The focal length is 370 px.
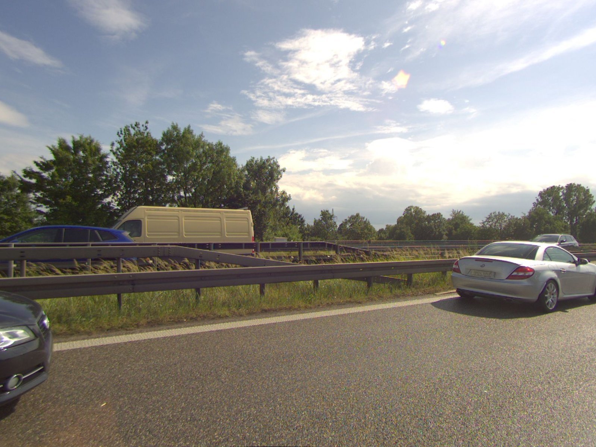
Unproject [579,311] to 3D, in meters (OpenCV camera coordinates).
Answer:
(5.14, 1.55, 7.01)

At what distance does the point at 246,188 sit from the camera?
32.4 m

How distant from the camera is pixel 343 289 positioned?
8193mm

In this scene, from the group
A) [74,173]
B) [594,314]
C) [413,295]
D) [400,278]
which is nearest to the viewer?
[594,314]

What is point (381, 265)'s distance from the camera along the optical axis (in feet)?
28.5

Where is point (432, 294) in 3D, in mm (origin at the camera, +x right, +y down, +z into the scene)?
(2983, 1529, 8350)

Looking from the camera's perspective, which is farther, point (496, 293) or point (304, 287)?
point (304, 287)

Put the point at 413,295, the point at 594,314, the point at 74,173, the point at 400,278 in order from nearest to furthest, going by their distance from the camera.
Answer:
the point at 594,314, the point at 413,295, the point at 400,278, the point at 74,173

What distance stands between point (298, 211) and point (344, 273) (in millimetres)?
66993

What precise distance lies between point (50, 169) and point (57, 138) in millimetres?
4087

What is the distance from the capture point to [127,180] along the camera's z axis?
2764cm

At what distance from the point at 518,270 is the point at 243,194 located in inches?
1066

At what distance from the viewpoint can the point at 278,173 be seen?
3524 centimetres

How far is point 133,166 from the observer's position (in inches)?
1037

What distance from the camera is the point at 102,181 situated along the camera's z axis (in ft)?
96.0

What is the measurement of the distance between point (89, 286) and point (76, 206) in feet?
77.8

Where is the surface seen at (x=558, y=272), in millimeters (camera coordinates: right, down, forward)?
(5105, 933, 7525)

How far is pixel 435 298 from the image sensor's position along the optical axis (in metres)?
7.96

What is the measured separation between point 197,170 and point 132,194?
6.08 metres

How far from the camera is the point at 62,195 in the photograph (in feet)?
90.4

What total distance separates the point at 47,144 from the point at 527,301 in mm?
31123

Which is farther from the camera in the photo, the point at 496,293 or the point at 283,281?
the point at 283,281

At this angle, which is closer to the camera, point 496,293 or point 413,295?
point 496,293
